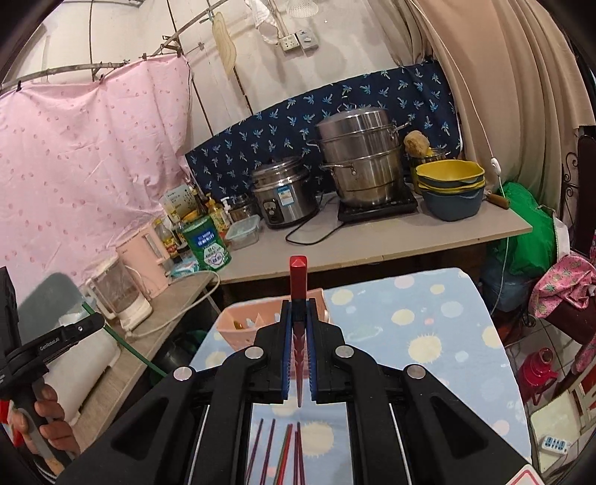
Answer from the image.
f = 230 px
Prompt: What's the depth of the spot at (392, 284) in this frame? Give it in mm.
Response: 506

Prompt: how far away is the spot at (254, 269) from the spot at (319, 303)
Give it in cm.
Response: 42.1

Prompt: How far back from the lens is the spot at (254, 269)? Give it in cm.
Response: 73.6

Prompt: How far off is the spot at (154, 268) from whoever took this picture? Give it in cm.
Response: 74.2

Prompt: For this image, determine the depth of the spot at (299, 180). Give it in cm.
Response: 88.1

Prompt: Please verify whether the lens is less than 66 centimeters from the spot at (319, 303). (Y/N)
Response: Y

